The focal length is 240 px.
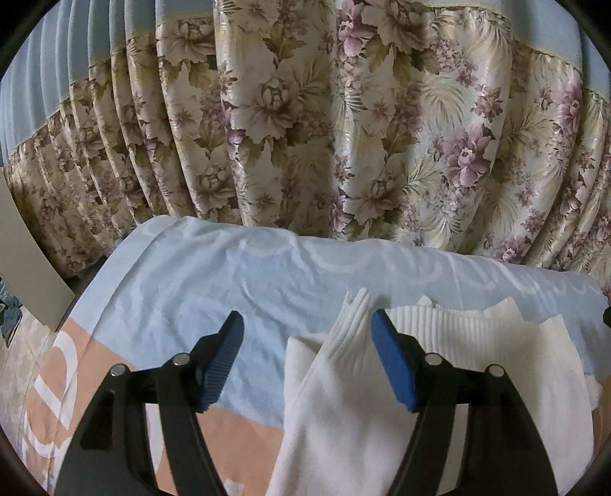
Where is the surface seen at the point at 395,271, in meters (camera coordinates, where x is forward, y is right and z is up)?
(0.276, 0.110, -0.026)

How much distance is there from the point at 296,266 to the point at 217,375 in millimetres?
214

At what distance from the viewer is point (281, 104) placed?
0.395m

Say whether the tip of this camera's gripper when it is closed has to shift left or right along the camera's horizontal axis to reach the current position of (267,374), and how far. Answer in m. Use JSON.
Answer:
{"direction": "left", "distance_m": 0.036}

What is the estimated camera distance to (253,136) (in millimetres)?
387

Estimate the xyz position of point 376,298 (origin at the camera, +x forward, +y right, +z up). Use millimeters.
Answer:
(248, 78, -53)

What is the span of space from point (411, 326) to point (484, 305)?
0.385 feet

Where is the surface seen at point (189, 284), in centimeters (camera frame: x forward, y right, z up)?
(26.4, -14.5, -4.2)

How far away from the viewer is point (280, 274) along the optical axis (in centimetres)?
27.8

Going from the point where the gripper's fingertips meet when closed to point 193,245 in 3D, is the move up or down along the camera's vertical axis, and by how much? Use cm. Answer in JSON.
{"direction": "up", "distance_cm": 4.2}

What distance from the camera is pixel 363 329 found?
0.194 m

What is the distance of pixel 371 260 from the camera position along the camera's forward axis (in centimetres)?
29.1

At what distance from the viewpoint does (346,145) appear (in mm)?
411

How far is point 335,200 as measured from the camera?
0.535m

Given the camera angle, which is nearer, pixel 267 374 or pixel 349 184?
pixel 267 374

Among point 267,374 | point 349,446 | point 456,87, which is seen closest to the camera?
point 349,446

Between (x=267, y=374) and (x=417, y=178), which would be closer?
(x=267, y=374)

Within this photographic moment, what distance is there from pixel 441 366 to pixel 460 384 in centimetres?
1.1

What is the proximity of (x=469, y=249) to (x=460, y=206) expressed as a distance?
0.250m

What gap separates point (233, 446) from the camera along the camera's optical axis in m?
0.140

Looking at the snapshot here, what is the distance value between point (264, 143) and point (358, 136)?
17.6cm

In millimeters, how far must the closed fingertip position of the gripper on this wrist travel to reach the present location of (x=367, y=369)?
80

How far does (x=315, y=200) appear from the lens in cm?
60.6

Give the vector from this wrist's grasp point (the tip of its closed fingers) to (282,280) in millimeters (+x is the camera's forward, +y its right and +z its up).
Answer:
(143, -27, 0)

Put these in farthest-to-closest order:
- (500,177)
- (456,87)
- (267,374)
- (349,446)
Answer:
1. (500,177)
2. (456,87)
3. (267,374)
4. (349,446)

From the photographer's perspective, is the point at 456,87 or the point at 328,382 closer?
the point at 328,382

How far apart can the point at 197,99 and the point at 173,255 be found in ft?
1.207
